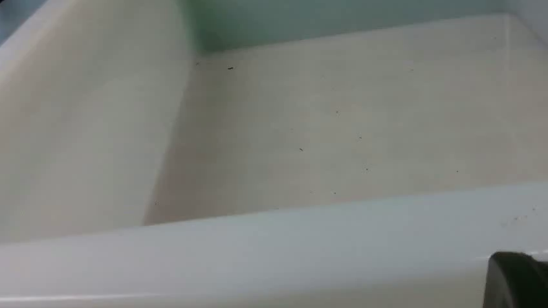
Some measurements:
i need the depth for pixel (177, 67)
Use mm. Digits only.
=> 545
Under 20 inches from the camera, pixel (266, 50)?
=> no
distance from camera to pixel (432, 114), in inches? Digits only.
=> 17.6
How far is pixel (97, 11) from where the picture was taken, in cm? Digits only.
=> 39.5
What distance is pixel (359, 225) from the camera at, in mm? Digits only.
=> 152
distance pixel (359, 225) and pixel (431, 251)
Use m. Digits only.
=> 0.020
